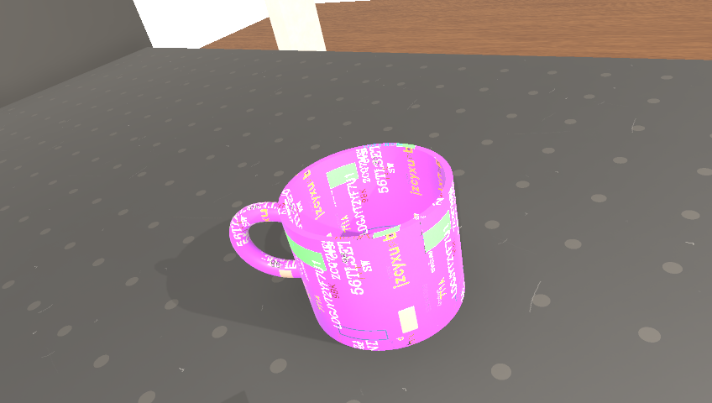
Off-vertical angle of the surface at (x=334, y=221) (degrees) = 0 deg
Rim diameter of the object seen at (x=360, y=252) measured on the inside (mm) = 75 mm
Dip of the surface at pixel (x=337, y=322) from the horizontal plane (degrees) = 90 deg
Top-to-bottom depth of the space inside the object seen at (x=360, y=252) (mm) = 59 mm
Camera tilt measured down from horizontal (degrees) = 32 deg
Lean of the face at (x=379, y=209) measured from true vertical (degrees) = 0 deg
